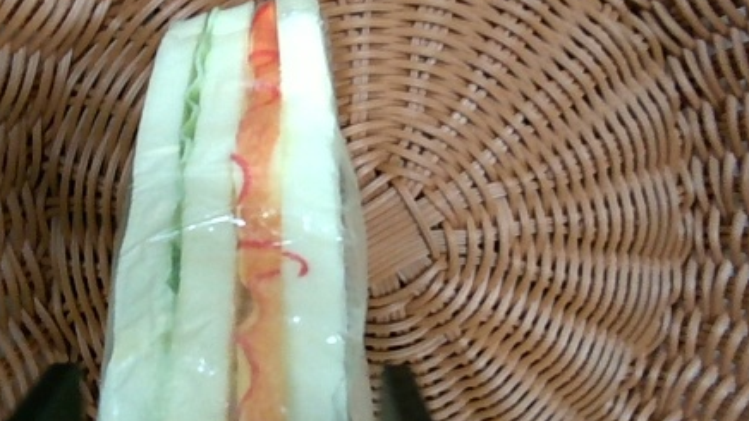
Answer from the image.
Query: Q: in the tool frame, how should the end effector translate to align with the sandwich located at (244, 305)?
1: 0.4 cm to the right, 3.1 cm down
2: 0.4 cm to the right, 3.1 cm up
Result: 2: 0.4 cm to the right, 3.1 cm up
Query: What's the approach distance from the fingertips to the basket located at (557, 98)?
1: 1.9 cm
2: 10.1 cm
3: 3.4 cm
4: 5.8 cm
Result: 4: 5.8 cm
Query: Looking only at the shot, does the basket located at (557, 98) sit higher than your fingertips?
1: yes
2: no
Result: 1: yes
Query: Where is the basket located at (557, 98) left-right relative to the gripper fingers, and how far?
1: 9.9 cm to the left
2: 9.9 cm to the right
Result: 2: 9.9 cm to the right
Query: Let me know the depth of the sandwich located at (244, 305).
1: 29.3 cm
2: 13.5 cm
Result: 2: 13.5 cm
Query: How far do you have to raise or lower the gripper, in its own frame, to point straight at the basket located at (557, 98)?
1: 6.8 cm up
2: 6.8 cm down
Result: 1: 6.8 cm up
